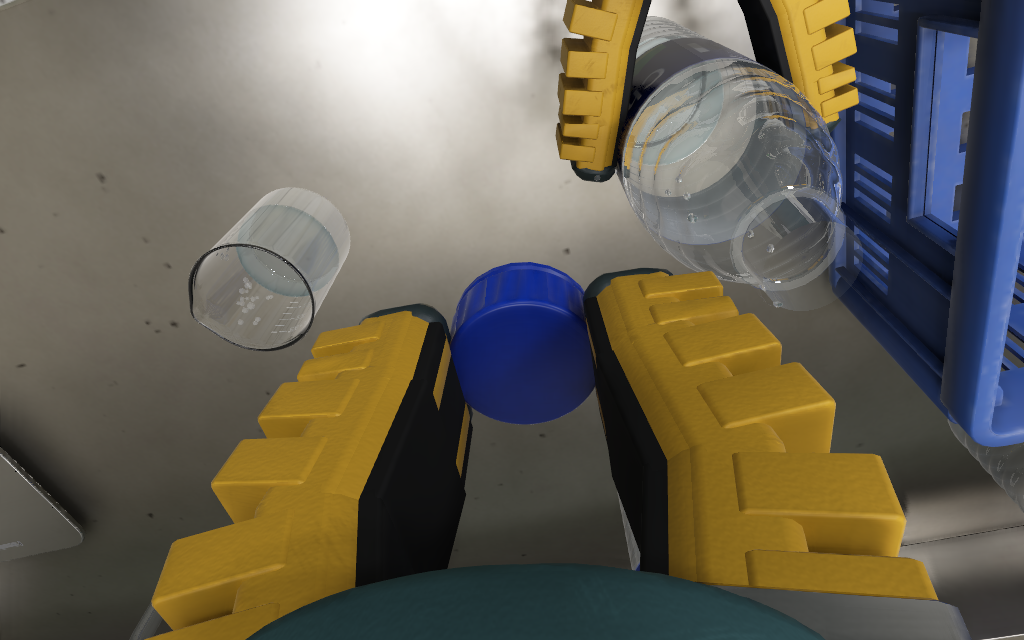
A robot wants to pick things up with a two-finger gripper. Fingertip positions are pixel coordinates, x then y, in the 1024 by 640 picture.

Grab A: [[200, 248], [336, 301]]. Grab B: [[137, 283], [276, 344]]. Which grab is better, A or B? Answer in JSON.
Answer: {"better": "A", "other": "slips"}

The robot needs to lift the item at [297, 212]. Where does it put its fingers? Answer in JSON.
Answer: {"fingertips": [[201, 231], [333, 317]]}

